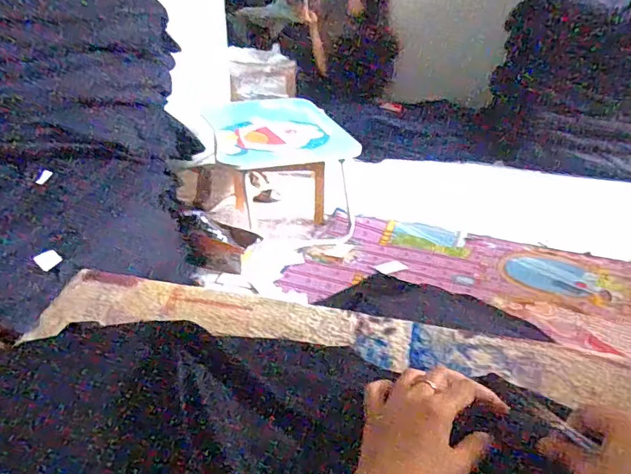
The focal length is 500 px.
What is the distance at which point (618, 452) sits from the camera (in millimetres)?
343

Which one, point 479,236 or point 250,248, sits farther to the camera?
point 479,236

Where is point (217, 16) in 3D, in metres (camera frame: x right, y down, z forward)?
(-0.379, -0.849, 1.932)

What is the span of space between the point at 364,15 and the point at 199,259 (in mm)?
1528

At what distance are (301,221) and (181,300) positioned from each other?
3.057ft

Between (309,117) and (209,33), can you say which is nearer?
(309,117)

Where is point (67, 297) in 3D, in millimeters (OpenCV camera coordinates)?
(-282, 68, 571)

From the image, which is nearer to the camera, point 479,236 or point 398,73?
point 479,236

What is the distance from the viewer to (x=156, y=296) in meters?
0.578

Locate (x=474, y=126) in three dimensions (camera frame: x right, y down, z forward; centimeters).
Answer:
(66.8, -46.2, 209.8)

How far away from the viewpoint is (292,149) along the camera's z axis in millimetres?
1340

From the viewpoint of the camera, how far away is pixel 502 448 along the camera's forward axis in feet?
1.219

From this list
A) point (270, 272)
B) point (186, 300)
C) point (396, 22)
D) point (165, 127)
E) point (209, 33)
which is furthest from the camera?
point (396, 22)

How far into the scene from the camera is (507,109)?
1.993m

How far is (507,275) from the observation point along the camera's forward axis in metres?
1.264

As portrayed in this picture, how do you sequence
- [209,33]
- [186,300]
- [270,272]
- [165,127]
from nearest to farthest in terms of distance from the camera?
1. [186,300]
2. [165,127]
3. [270,272]
4. [209,33]

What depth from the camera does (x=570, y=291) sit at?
119.9 centimetres

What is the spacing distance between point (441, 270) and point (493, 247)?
8.03 inches

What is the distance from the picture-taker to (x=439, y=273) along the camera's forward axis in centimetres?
125.3

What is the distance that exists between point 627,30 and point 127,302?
180.0cm

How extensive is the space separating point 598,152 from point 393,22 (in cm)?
101.0

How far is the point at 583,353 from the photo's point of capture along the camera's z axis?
491 mm

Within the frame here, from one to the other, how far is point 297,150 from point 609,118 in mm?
1190
